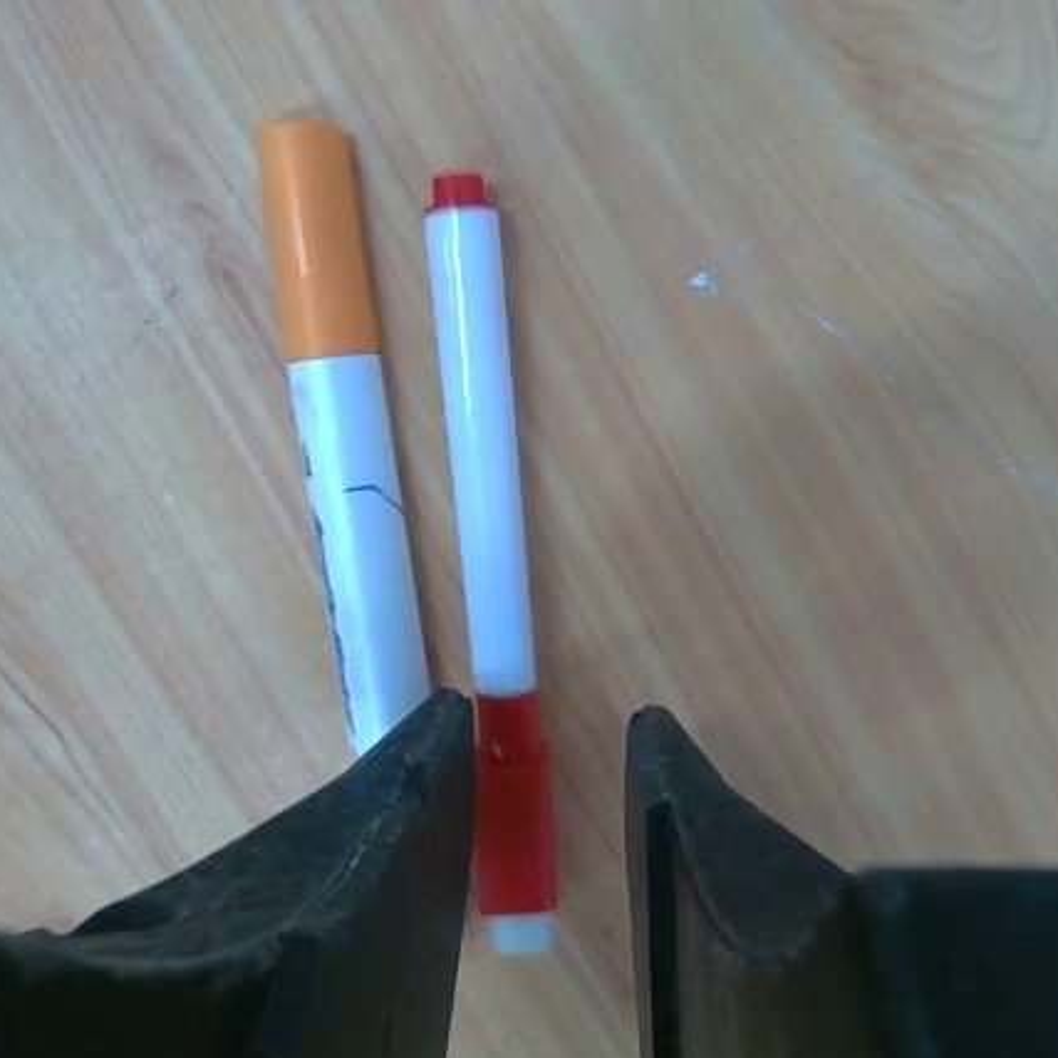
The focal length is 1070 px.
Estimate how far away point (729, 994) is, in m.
0.050
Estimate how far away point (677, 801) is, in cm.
10.2
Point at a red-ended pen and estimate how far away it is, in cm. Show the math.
Location: (516, 811)
Edges: (462, 175), (524, 953)
Span in pixels = √((524 - 462)² + (953 - 175)²) = 780 px
Actual span ≈ 11.4 cm
Distance = focal length · actual span / span in pixels = 1070 · 11.4 / 780 = 15.6 cm
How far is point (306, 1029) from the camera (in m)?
0.067
